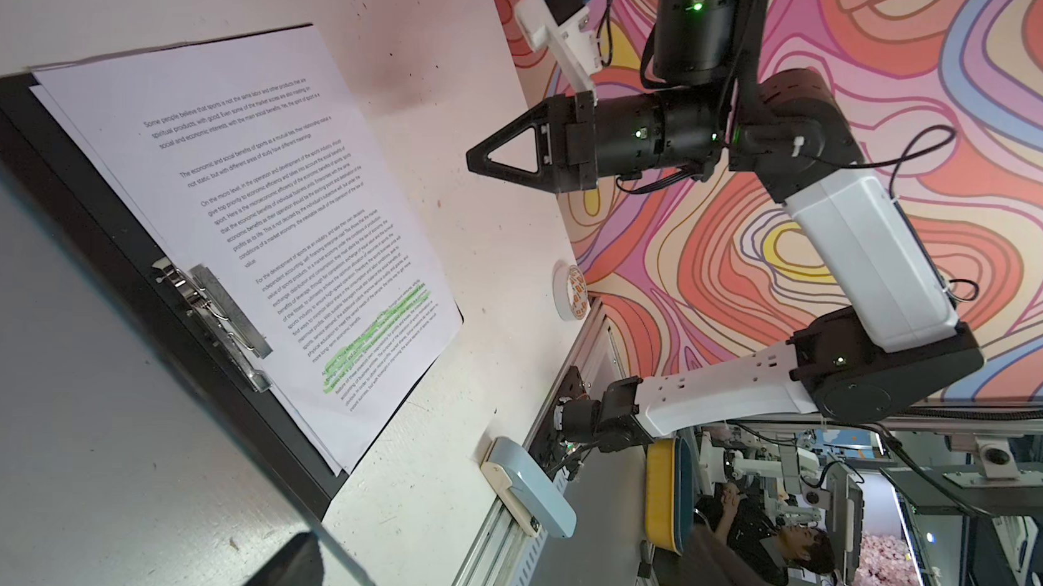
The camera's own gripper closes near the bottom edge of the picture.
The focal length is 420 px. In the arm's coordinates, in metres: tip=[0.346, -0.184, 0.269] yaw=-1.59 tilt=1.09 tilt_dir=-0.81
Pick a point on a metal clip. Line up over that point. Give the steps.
Metal clip: at (224, 315)
Going straight down, the gripper lands at: (128, 477)
Offset right in the image ≈ 0.038 m
Offset up in the image ≈ 0.095 m
Image right, in the arm's axes = (cos(yaw), sin(yaw)) = (cos(-1.59), sin(-1.59)) = (-0.019, -1.000)
Image up, in the arm's axes = (-sin(yaw), cos(yaw)) = (1.000, -0.019)
Move = offset right · image right + offset up · image up = 0.038 · (-0.019, -1.000) + 0.095 · (1.000, -0.019) = (0.094, -0.040) m
Goal = tip + move = (0.346, -0.184) + (0.094, -0.040) = (0.440, -0.224) m
Distance to move = √(0.094² + (-0.040)²) = 0.102 m
Already lined up (within 0.02 m)? 0.102 ≥ 0.02, so no
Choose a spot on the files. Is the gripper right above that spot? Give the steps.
Files: at (281, 212)
Going straight down, the gripper lands at: (128, 477)
Offset right in the image ≈ 0.070 m
Offset up in the image ≈ 0.178 m
Image right, in the arm's axes = (cos(yaw), sin(yaw)) = (cos(-1.59), sin(-1.59)) = (-0.019, -1.000)
Image up, in the arm's axes = (-sin(yaw), cos(yaw)) = (1.000, -0.019)
Move = offset right · image right + offset up · image up = 0.070 · (-0.019, -1.000) + 0.178 · (1.000, -0.019) = (0.177, -0.073) m
Goal = tip + move = (0.346, -0.184) + (0.177, -0.073) = (0.523, -0.257) m
Distance to move = √(0.177² + (-0.073)²) = 0.191 m
Lined up (within 0.02 m)? 0.191 ≥ 0.02, so no
